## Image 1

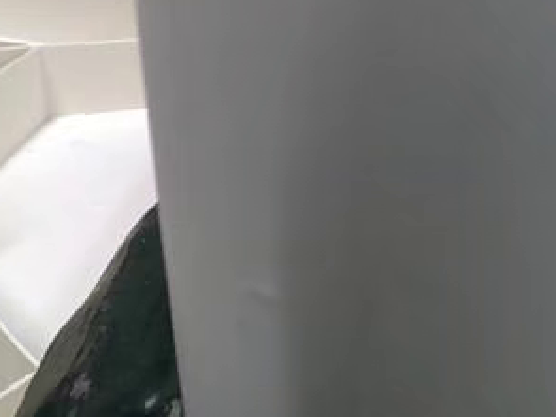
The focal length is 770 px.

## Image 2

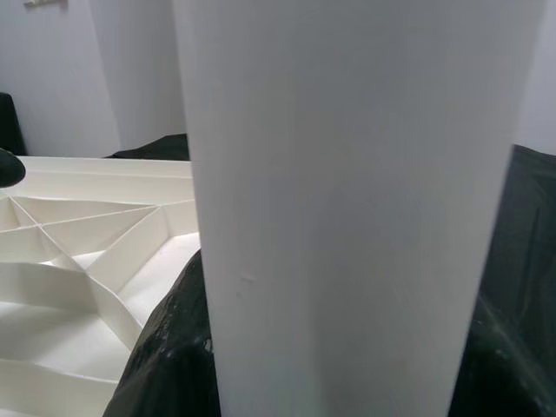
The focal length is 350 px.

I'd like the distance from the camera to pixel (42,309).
Depth: 26.8 centimetres.
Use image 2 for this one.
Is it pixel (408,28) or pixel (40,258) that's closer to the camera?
Pixel (408,28), I think.
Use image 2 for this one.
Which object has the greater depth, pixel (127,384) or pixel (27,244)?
Pixel (27,244) sits farther back.
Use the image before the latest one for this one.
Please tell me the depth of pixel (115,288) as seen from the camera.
7.1 centimetres.
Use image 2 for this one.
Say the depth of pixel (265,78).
The depth is 4.7 centimetres.
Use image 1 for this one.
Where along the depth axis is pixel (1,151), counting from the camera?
Around 34.6 centimetres.
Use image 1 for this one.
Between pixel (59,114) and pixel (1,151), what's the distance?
approx 4.0 centimetres
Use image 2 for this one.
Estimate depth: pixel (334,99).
Roughly 4.6 centimetres.
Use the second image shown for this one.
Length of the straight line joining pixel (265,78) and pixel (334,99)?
They're about 1.0 centimetres apart.
